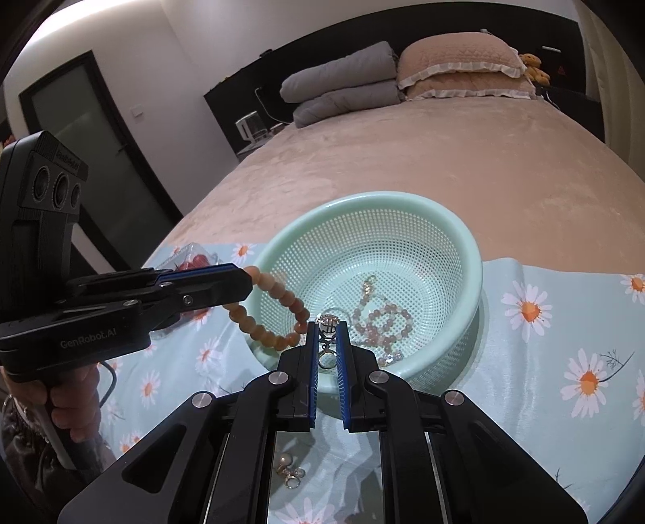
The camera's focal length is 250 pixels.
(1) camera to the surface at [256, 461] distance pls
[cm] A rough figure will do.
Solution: 4 cm
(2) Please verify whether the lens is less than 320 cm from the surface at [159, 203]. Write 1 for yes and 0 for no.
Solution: 1
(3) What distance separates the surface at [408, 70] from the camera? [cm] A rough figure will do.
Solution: 86 cm
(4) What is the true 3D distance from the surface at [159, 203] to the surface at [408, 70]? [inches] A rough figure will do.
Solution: 72 in
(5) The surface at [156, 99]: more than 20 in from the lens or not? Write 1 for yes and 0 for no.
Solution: 1
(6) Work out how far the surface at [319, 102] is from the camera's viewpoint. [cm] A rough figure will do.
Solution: 108 cm
